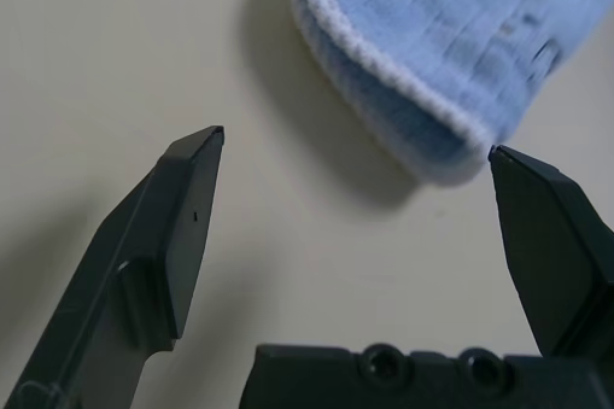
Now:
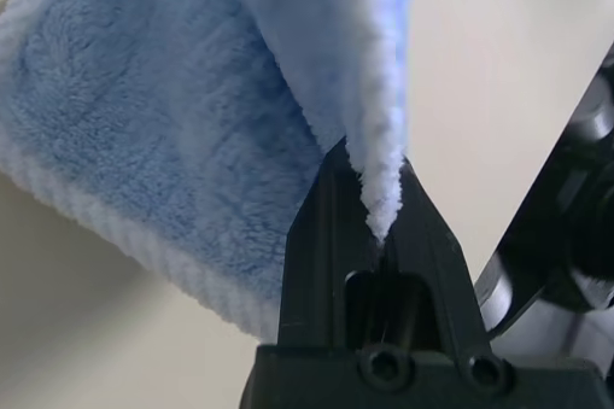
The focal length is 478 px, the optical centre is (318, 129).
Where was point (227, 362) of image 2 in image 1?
[476, 301]
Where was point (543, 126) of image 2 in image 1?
out of view
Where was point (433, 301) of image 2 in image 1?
on the gripper
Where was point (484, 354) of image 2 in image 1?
on the gripper
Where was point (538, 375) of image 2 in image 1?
on the gripper
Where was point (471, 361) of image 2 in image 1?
on the gripper
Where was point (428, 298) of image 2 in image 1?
on the gripper
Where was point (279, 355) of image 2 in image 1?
on the gripper
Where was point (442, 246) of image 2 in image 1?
on the gripper
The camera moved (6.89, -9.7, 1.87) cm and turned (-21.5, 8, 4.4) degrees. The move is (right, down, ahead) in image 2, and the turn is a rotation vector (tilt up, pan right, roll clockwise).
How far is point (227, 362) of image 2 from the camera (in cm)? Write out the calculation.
Same point in image 1: (476, 301)
Lens distortion: small
Without the rotation = (476, 301) rotated by (21.5, -8, -4.4) degrees = (403, 103)
Parallax in y = 103 − 362 = -259 px
Pixels from centre = 103 − 129 = -26 px
Depth = (focal length × move down − pixels from centre × move ahead) ÷ parallax = (478 × (-9.7) − (-26) × 1.87) ÷ (-259) = (-4636.6 − (-48.62)) ÷ (-259) = -4587.98 ÷ (-259) = 17.7 cm
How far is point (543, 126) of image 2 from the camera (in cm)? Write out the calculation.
Same point in image 1: out of view, so can't triangulate
Depth ≈ 26.7 cm
